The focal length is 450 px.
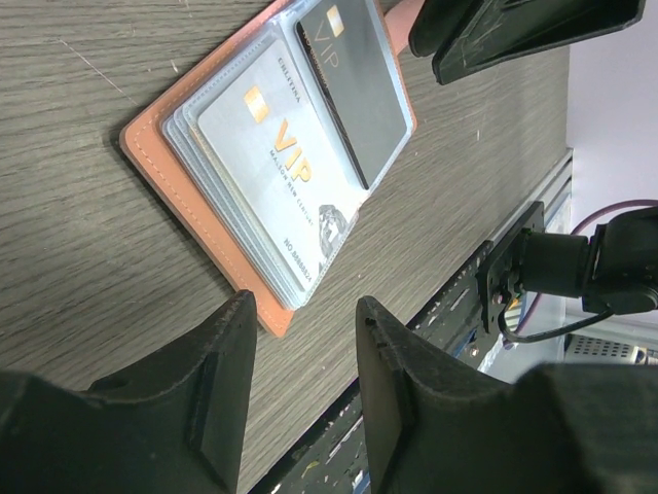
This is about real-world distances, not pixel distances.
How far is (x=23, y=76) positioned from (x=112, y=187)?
3.6 cm

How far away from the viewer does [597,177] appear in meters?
0.683

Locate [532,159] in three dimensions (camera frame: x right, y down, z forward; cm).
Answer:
(23.0, -10.0, 51.1)

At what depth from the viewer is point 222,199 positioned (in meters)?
0.148

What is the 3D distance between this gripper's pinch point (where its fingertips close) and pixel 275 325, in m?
0.038

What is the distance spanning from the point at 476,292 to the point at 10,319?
36.3cm

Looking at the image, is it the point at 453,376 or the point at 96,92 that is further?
the point at 96,92

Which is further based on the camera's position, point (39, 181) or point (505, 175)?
point (505, 175)

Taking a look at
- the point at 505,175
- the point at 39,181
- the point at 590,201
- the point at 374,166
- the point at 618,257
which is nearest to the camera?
the point at 39,181

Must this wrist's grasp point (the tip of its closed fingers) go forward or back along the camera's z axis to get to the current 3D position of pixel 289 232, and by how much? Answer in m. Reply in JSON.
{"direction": "forward", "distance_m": 0.025}

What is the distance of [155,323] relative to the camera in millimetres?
148

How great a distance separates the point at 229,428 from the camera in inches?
3.90

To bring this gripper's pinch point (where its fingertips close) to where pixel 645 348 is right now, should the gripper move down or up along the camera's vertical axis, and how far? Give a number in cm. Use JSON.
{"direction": "down", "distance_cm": 14.5}

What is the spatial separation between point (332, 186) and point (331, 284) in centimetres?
5.5

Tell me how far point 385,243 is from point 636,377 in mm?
230

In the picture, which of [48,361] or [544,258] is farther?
[544,258]

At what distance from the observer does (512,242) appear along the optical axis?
1.457ft

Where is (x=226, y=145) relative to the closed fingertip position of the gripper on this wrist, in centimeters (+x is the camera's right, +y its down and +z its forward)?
(-2.5, -5.2, -0.4)

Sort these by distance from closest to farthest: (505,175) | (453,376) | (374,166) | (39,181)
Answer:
(453,376), (39,181), (374,166), (505,175)

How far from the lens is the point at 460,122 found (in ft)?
1.095

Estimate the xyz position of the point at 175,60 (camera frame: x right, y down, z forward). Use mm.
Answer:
(-50, -61, 143)

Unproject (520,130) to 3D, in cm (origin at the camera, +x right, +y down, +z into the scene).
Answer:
(19.7, -12.0, 46.4)

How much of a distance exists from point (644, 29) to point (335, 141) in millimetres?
588

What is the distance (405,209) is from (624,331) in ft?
2.078

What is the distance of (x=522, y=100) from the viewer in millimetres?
457

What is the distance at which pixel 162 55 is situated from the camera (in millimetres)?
140

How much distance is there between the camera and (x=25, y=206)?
113mm
